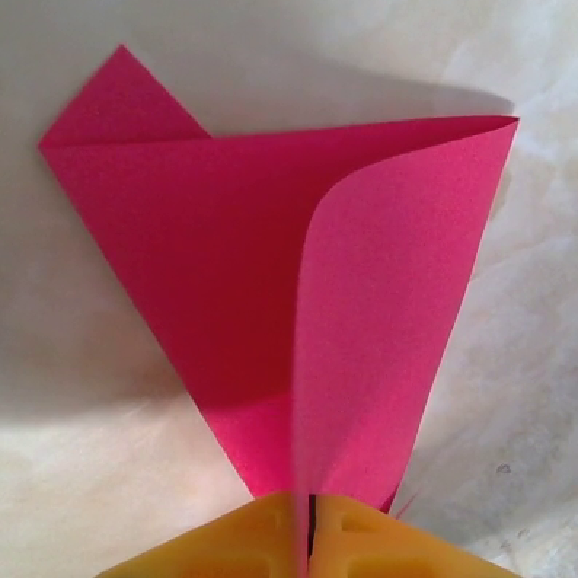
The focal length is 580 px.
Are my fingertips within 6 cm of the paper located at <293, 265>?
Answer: yes
